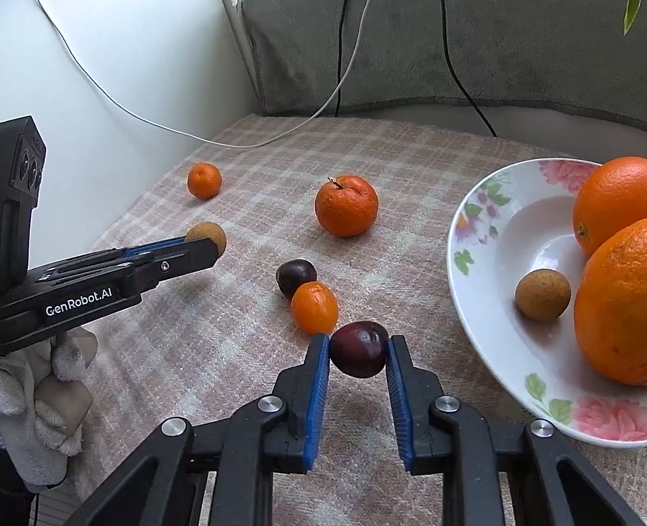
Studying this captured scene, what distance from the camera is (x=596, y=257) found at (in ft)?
0.277

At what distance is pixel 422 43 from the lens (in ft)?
0.851

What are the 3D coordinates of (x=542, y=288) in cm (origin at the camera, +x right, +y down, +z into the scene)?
(9.6, 1.2, 11.5)

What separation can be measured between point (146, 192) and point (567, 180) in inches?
18.03

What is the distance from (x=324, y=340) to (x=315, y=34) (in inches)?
14.78

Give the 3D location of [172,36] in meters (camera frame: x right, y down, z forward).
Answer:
(-0.219, -0.311, 0.318)

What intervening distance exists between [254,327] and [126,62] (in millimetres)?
383

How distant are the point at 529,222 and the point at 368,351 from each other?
0.416ft

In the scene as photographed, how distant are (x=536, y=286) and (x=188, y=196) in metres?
0.334

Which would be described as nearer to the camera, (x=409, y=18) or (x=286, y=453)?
(x=286, y=453)

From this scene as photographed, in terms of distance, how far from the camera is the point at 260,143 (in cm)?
36.2

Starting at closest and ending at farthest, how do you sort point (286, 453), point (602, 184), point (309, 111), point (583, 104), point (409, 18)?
1. point (286, 453)
2. point (602, 184)
3. point (583, 104)
4. point (409, 18)
5. point (309, 111)

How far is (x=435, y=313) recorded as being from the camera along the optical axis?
6.09 inches

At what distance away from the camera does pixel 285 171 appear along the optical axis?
11.68 inches

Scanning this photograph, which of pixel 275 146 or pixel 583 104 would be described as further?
pixel 275 146

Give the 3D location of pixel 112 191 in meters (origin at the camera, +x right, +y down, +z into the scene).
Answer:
(-0.281, -0.092, 0.342)

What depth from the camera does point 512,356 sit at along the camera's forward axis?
0.103m

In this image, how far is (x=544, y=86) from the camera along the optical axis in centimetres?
21.2

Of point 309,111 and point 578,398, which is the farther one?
point 309,111

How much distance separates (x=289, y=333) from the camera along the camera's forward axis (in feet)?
0.556

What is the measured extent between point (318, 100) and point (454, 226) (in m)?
0.340

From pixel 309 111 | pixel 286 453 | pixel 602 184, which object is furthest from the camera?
pixel 309 111

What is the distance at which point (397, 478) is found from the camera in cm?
10.3
